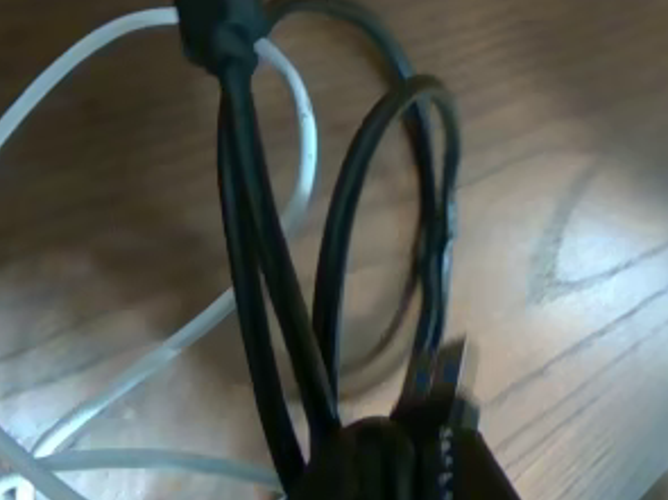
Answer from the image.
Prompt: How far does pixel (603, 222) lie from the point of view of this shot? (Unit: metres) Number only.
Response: 0.281

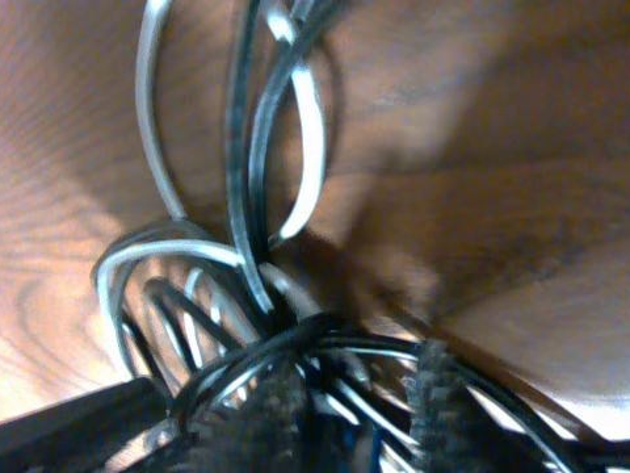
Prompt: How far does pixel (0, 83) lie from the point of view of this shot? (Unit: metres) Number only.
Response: 0.186

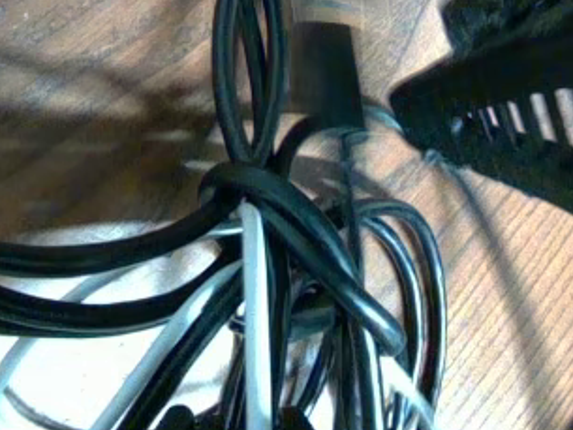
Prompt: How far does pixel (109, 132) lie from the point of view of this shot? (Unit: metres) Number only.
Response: 0.127

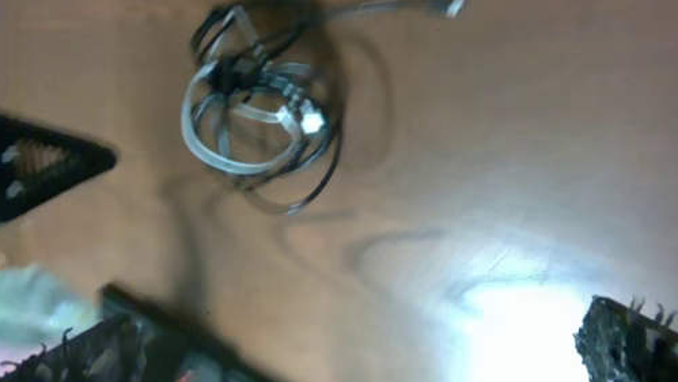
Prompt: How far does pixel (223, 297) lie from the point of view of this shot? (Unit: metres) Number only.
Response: 0.515

